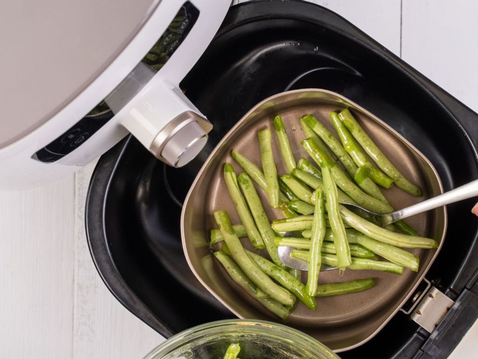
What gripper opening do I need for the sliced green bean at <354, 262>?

About 8mm across.

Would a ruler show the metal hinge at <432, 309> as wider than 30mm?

no

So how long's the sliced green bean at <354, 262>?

Looks like 76mm.

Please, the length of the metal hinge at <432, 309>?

Somewhere around 25mm.

